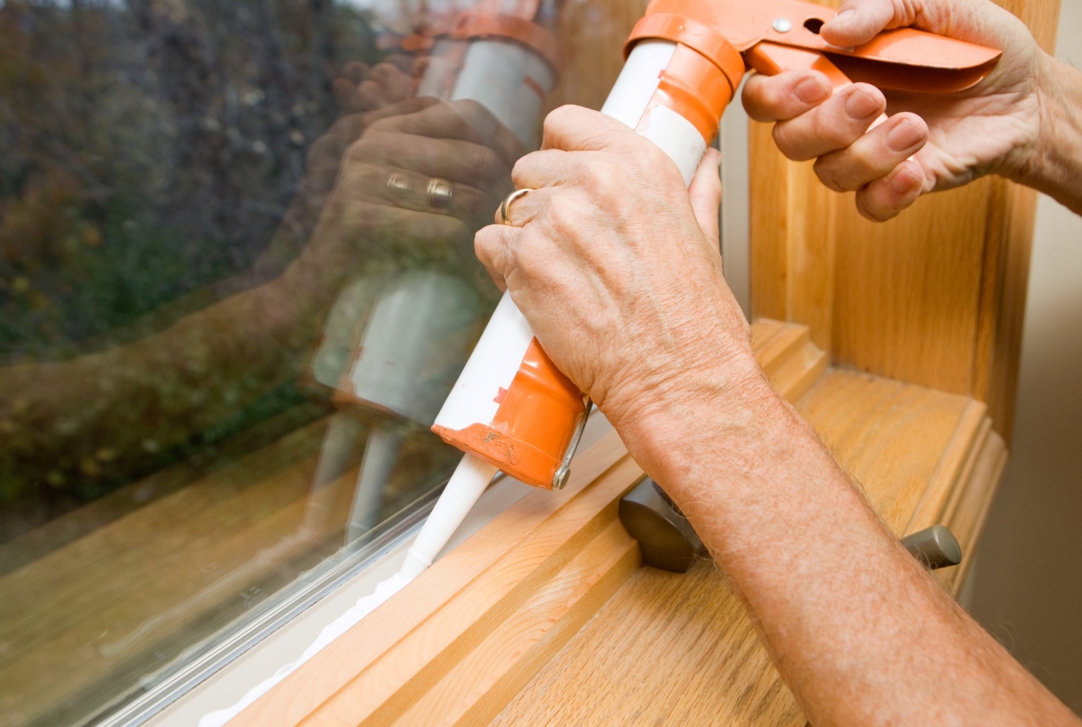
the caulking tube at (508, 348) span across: 5.7 centimetres.
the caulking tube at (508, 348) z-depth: 33.0 centimetres.
